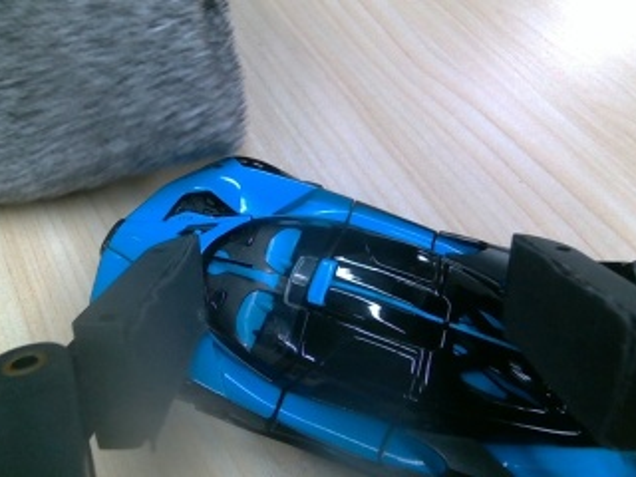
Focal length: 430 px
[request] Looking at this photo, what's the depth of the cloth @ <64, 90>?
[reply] 132 mm
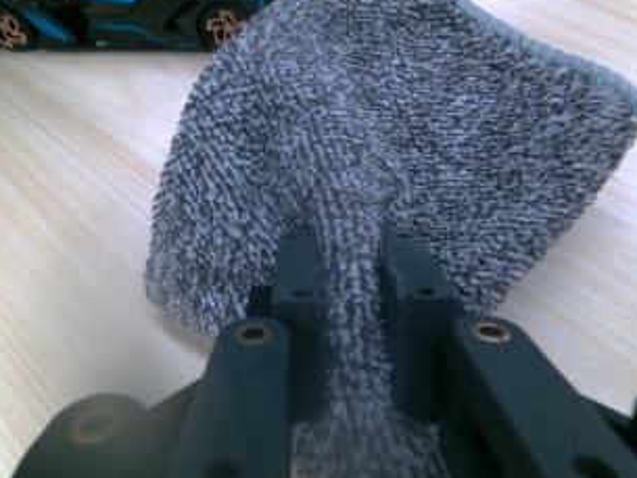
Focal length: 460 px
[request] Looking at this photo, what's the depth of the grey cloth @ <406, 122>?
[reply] 118 mm
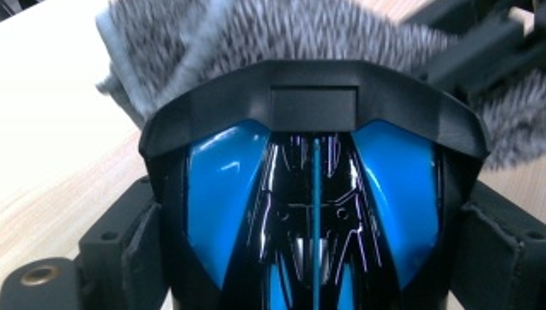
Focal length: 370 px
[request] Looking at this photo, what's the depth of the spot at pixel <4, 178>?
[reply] 242 mm
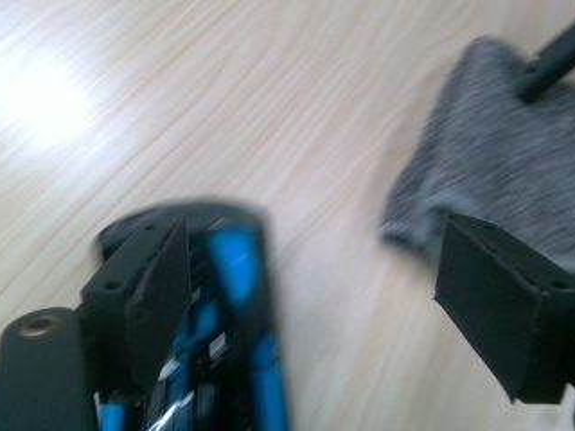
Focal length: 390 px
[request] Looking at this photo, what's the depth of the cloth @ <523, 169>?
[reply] 172 mm
